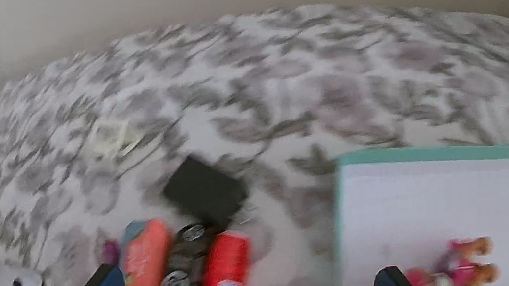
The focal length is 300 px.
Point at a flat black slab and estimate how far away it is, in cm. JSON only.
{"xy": [204, 193], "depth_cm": 21.6}
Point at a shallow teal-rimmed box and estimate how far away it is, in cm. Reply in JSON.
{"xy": [472, 154], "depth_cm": 18.1}
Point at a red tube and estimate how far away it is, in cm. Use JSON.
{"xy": [226, 269], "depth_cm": 18.8}
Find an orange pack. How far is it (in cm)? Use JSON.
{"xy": [142, 262], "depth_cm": 20.2}
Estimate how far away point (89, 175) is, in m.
0.292
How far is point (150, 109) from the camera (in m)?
0.311
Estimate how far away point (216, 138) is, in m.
0.275
